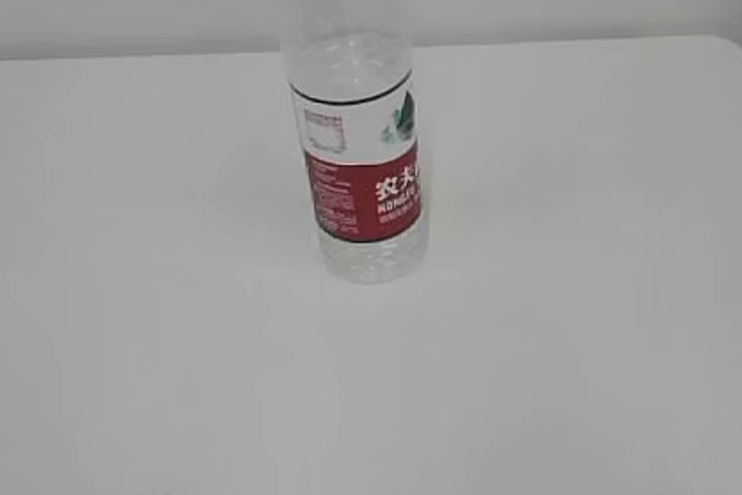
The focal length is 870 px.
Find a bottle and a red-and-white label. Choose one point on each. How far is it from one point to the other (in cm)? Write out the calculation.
Bottle: pixel (345, 41), depth ≈ 39.2 cm
Red-and-white label: pixel (361, 148), depth ≈ 42.7 cm
Offset in the image plane ≈ 4.0 cm
Depth offset = 42.7 - 39.2 = 3.5 cm
Total distance = √(offset in the image plane² + depth offset²) = √(4.0² + 3.5²) = 5.3 cm
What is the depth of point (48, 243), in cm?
54.2
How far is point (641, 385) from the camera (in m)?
0.444
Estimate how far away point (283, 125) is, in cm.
60.9
